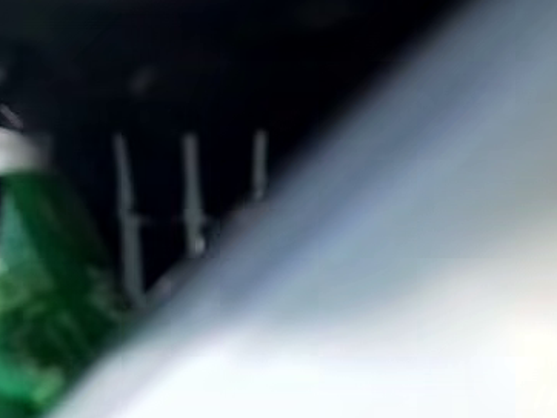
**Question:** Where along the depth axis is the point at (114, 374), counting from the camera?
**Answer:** 0.076 meters

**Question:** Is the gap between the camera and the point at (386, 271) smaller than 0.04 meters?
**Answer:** No

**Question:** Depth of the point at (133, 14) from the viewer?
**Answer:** 0.073 meters

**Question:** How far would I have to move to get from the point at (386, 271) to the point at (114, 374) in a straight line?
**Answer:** 0.049 meters

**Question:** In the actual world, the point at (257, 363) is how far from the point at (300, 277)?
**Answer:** 0.015 meters

